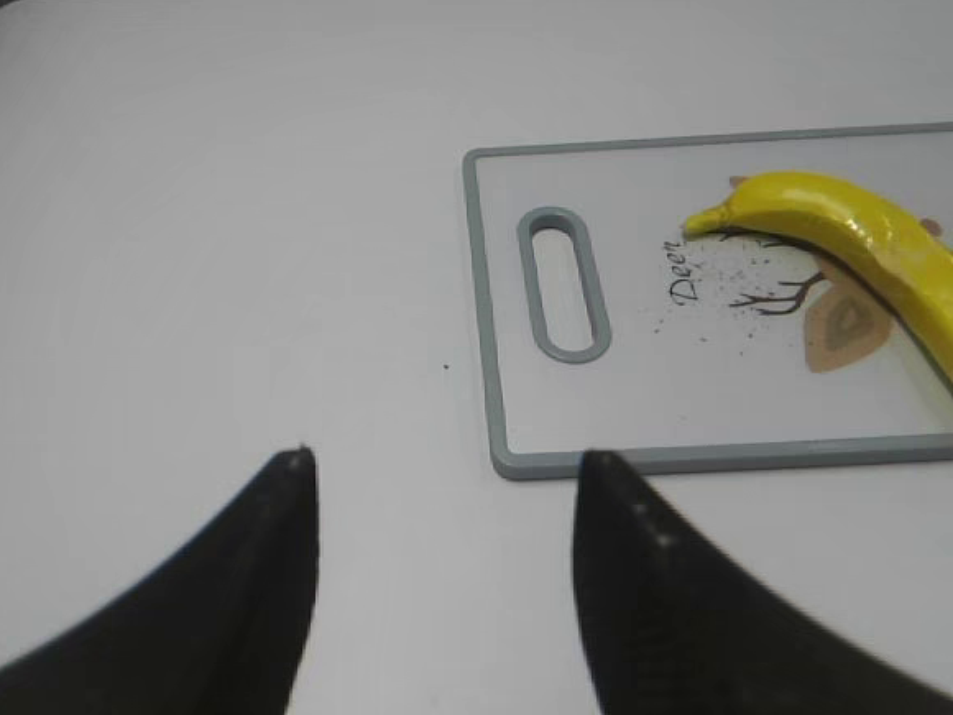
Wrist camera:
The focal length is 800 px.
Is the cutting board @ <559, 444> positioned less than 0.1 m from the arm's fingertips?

No

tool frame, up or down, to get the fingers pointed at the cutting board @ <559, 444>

Down

